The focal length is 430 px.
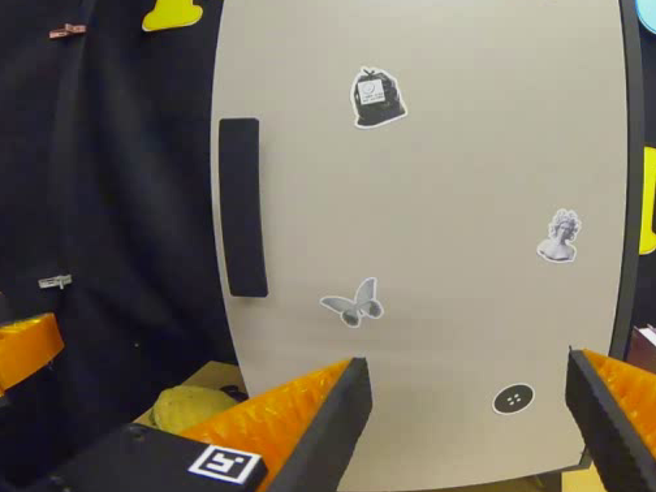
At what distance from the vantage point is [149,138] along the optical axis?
0.79 m

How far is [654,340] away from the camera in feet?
1.68

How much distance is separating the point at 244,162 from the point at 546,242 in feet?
0.83

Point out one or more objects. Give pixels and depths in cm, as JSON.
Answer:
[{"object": "tall pale cabinet door", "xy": [426, 189], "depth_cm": 30.7}]

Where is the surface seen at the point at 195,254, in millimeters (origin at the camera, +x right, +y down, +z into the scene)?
(-278, 29, 842)

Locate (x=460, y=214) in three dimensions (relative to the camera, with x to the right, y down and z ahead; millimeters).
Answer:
(102, -27, 311)

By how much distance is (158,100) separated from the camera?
77.1 centimetres

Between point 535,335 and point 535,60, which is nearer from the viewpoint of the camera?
point 535,60

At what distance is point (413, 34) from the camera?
0.28 meters

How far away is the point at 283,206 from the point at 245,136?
0.07 m

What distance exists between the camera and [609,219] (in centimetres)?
30.1

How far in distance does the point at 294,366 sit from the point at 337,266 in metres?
0.11

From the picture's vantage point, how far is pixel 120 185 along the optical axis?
2.638 ft

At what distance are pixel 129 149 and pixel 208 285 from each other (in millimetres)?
355

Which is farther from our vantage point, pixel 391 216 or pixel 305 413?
pixel 391 216

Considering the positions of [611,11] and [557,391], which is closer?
[611,11]

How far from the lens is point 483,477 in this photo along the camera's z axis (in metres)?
0.39

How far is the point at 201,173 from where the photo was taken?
0.82m
